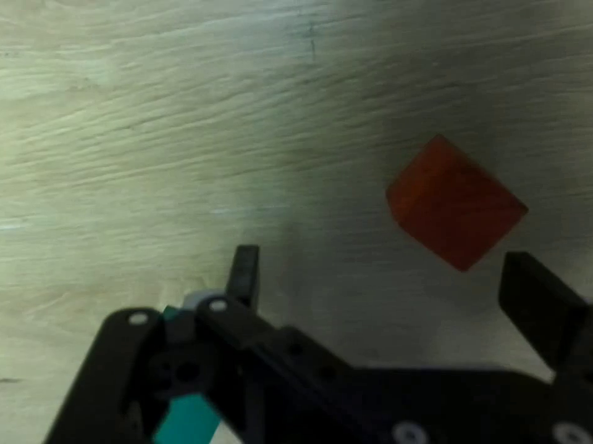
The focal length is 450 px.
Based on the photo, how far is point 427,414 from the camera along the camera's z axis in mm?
79

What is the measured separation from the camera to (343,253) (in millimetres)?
240

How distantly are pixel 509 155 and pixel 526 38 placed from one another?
5.1 cm

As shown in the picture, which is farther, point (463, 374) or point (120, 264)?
point (120, 264)

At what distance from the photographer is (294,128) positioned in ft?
0.711

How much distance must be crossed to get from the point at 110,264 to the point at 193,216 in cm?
5.8

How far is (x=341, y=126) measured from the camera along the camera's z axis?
0.706ft

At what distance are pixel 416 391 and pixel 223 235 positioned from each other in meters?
0.165

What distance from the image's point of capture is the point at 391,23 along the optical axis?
198 mm

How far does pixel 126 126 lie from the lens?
0.724 ft

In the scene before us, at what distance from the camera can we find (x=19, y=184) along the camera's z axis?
23.5 centimetres

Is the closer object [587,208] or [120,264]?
[587,208]

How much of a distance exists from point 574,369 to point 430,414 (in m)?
0.032

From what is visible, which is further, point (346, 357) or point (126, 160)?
point (346, 357)

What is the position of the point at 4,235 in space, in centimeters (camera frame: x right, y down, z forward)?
(-16.2, 0.8, 24.7)

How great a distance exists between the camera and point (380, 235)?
235mm

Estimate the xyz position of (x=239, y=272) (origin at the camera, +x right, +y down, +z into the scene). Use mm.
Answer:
(-17, 15, 136)
